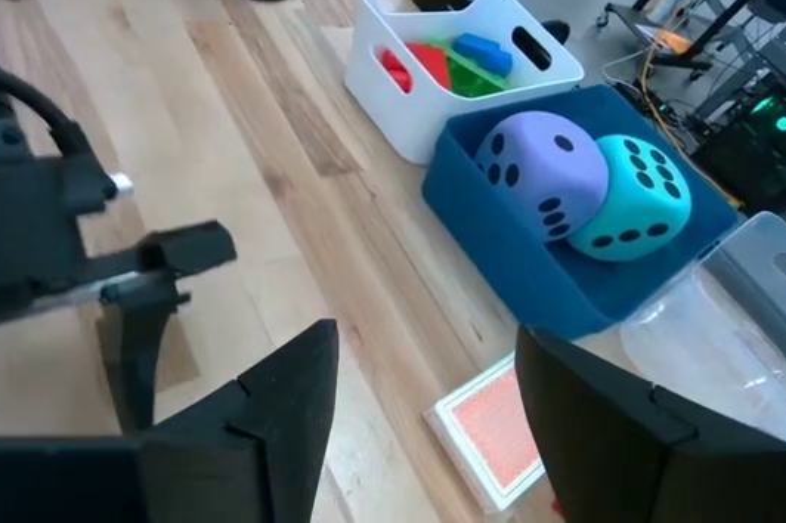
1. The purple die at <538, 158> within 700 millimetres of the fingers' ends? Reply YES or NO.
YES.
